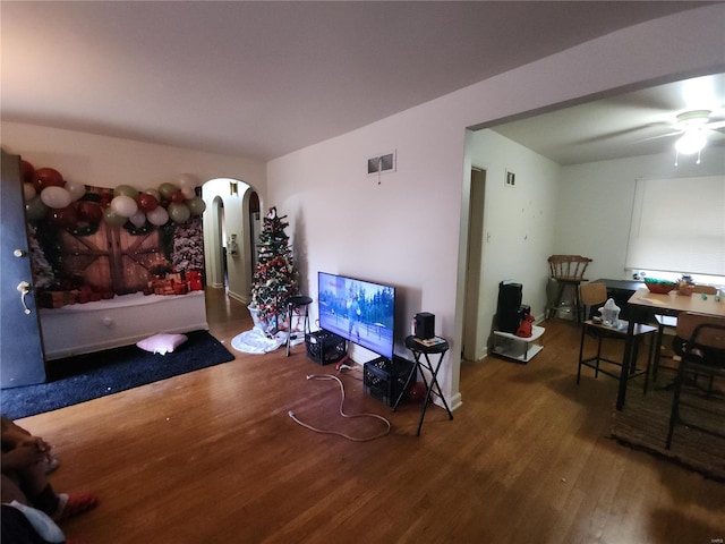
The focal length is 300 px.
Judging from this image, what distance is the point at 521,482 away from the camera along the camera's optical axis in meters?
1.79

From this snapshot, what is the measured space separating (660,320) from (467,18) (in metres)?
3.12

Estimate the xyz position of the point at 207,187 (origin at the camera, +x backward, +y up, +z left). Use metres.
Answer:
(-6.68, 1.91, 3.49)

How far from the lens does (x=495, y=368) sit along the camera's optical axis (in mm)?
3219

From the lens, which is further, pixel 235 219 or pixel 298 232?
pixel 235 219

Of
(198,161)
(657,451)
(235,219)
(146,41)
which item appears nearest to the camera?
(146,41)

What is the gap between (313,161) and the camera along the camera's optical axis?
12.3 ft

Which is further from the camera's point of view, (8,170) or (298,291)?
(298,291)

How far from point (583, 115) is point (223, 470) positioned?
3.99 metres

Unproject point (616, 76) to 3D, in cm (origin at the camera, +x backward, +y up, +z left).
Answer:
(-156, 103, -134)

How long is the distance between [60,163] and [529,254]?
5.94 m

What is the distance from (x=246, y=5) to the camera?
136 centimetres

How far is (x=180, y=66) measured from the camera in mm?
1913

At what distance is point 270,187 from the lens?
4727mm

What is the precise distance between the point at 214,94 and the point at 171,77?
319 mm

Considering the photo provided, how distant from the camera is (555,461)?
6.40ft

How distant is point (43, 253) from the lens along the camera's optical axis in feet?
10.9

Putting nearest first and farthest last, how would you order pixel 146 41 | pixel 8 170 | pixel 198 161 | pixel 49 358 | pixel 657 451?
pixel 146 41 < pixel 657 451 < pixel 8 170 < pixel 49 358 < pixel 198 161

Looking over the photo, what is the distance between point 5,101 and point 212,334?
3.00 metres

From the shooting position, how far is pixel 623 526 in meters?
1.52

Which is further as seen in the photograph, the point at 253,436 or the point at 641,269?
the point at 641,269

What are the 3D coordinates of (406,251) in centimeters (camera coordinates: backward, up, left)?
(-270, 19, -40)

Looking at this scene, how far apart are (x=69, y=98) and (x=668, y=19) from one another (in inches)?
158
